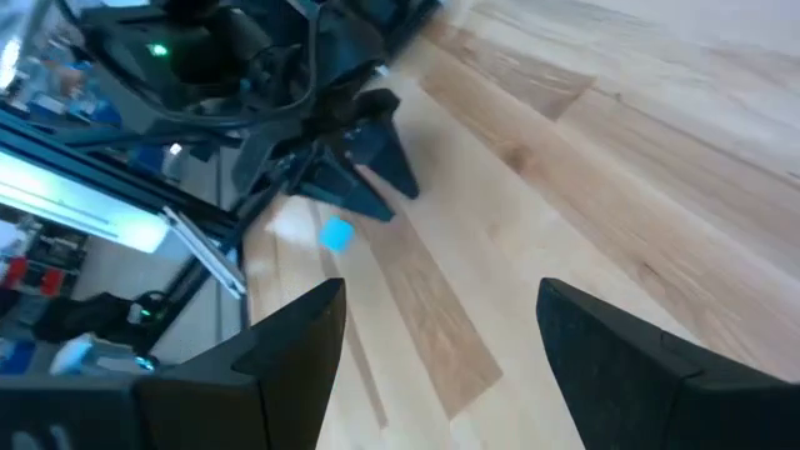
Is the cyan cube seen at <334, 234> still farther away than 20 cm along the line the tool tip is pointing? Yes.
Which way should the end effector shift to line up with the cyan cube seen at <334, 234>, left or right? I'd say left.
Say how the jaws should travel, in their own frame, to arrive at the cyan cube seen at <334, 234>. The gripper should go 8.4 cm left, 9.4 cm down and 28.9 cm forward.
